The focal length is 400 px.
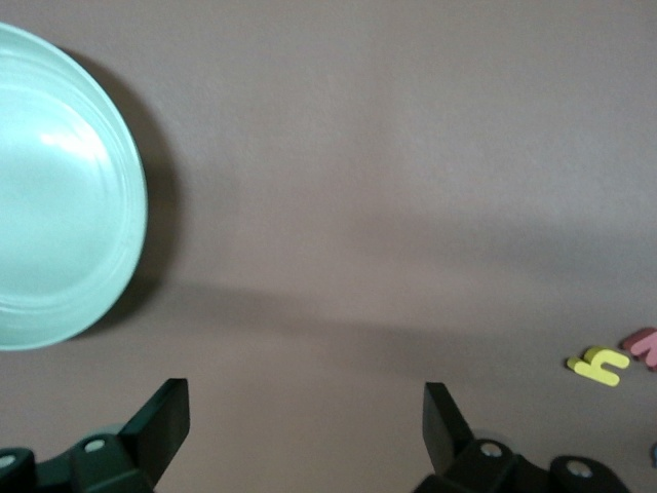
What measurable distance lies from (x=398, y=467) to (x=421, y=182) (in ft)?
0.69

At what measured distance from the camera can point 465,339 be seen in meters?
0.28

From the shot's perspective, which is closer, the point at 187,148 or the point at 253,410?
the point at 187,148

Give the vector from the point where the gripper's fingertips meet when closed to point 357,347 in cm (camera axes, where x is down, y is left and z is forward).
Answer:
(0.6, -2.9, 11.6)

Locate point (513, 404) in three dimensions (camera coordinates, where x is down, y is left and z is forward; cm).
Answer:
(11.1, -13.1, 28.5)

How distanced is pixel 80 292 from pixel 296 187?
163mm

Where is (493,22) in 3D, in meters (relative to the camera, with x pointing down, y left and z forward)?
(-0.140, -0.099, 0.242)

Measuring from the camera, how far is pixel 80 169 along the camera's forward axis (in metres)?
0.26

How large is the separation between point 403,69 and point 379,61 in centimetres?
1.6

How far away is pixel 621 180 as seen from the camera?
10.12 inches

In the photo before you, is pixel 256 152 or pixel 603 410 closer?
pixel 256 152

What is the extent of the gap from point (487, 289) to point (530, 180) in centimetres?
7.7

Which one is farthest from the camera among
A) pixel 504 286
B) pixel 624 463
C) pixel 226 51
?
pixel 624 463

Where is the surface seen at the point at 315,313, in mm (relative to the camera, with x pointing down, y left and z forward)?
(44, 11, 276)

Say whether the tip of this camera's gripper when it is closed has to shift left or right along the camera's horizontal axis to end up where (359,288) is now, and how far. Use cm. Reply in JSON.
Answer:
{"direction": "right", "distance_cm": 2.9}

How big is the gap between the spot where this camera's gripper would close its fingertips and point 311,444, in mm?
153

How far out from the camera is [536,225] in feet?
0.86

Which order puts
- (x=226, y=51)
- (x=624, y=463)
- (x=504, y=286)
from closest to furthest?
(x=226, y=51)
(x=504, y=286)
(x=624, y=463)

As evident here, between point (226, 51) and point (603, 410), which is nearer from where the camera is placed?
point (226, 51)

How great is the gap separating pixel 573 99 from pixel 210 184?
23.8 cm

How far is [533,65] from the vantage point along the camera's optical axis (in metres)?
0.25

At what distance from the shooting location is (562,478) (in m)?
0.09

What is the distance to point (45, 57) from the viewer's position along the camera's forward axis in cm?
23.2

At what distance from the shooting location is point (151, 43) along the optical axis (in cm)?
24.7

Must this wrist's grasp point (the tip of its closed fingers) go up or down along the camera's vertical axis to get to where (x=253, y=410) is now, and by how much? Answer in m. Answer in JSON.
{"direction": "down", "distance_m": 0.054}

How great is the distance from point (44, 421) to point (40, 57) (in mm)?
253

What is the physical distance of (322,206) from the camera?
0.26 meters
